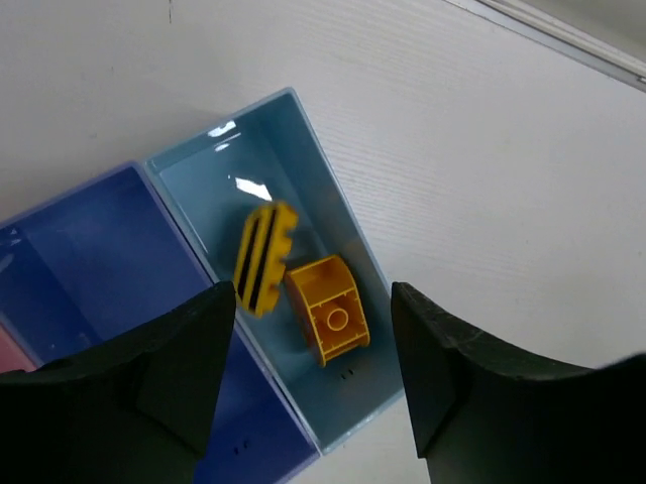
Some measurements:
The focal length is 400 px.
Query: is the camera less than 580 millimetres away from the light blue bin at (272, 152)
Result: Yes.
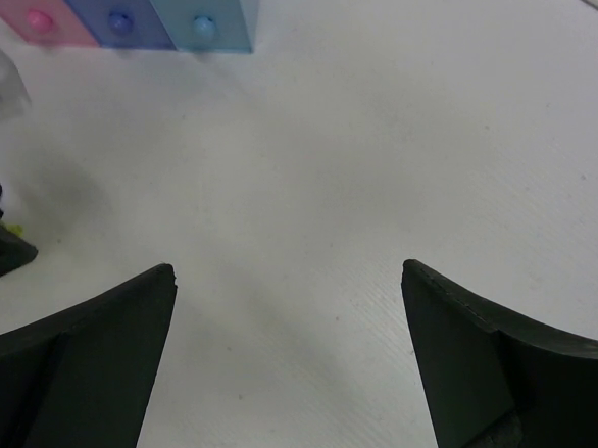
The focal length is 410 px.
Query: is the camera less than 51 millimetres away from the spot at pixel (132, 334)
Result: No.
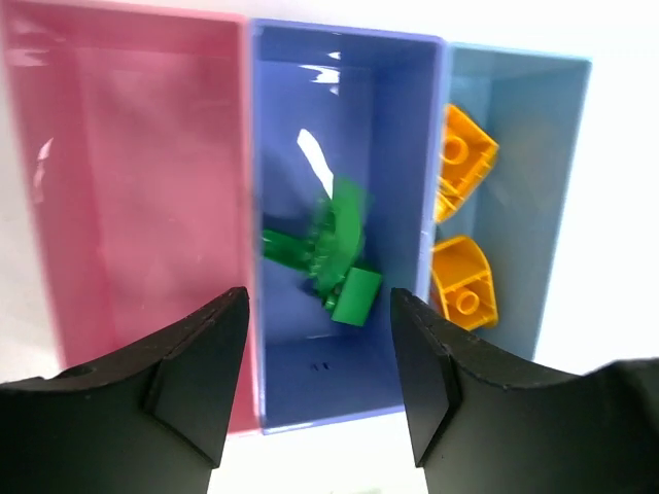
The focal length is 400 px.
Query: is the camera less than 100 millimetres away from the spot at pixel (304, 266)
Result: No.
